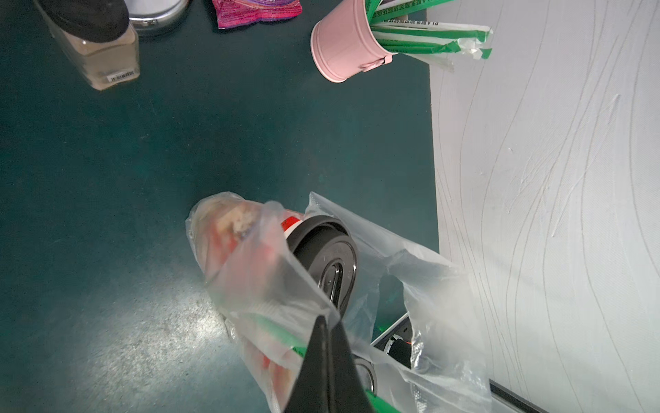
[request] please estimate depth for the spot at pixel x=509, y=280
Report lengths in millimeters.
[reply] 570 mm
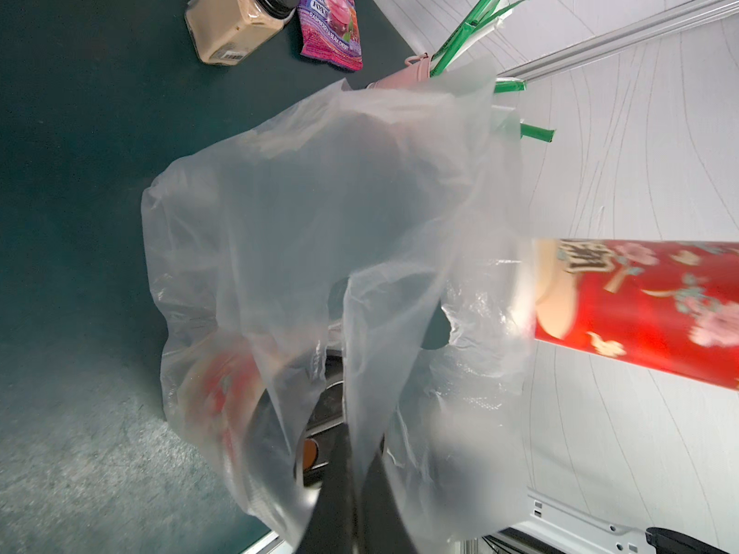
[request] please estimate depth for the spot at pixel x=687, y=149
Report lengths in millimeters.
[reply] 593 mm
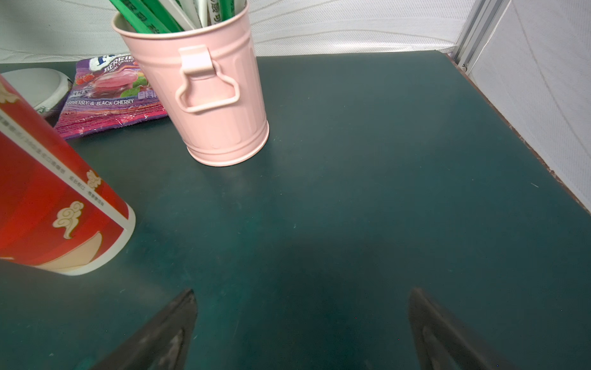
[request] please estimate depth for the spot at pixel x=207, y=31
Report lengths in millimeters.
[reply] 145 mm
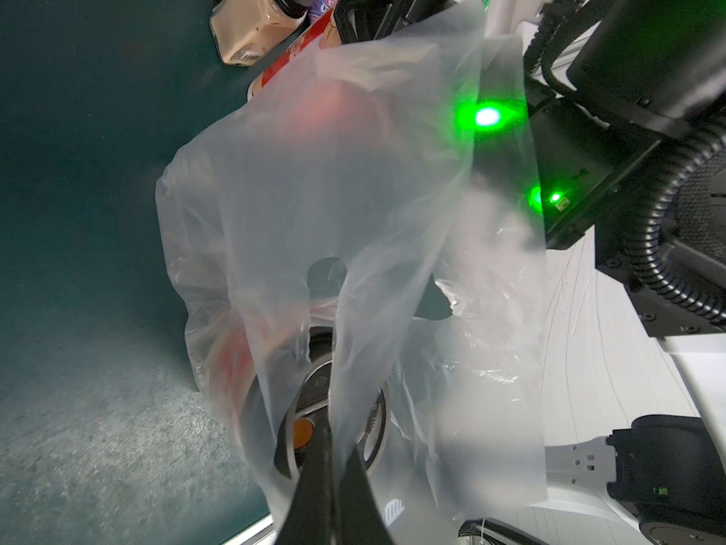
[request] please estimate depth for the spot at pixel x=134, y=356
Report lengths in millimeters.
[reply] 229 mm
